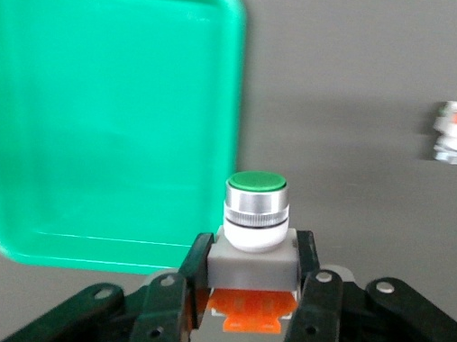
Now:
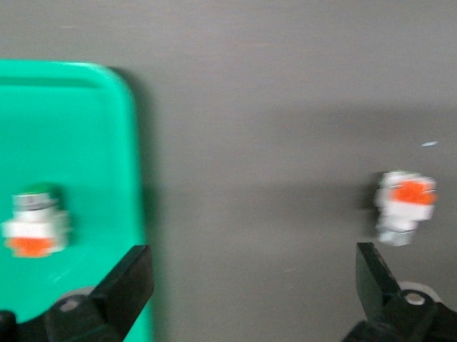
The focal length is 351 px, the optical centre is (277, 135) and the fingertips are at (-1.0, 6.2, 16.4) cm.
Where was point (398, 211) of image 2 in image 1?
out of view
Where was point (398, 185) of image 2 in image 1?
out of view
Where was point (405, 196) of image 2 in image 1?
out of view
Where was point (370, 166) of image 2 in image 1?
[434, 95]
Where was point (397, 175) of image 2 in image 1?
out of view
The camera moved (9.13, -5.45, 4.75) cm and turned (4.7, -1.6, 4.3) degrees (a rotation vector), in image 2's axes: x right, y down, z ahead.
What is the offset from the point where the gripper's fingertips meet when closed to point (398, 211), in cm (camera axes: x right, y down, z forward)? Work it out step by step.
Match in image 1: out of view, so can't triangulate
Depth ≈ 30.8 cm
Right of the camera = (x - centre x) · depth / focal length = (398 - 277) · 30.8 / 351 = 10.6 cm
Down from the camera = (y - centre y) · depth / focal length = (211 - 135) · 30.8 / 351 = 6.7 cm
From the fingertips = (right, down, depth) - fingertips = (10.6, 6.7, 30.8) - (-1.0, 6.2, 16.4) = (11.6, 0.5, 14.4) cm
Would the fingertips close on that exact spot? no
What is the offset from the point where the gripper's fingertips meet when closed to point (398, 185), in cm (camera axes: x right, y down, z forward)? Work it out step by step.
Match in image 1: out of view, so can't triangulate
Depth ≈ 30.6 cm
Right of the camera = (x - centre x) · depth / focal length = (398 - 277) · 30.6 / 351 = 10.5 cm
Down from the camera = (y - centre y) · depth / focal length = (185 - 135) · 30.6 / 351 = 4.4 cm
From the fingertips = (right, down, depth) - fingertips = (10.5, 4.4, 30.6) - (-1.0, 6.2, 16.4) = (11.5, -1.8, 14.2) cm
Would the fingertips close on that exact spot? no
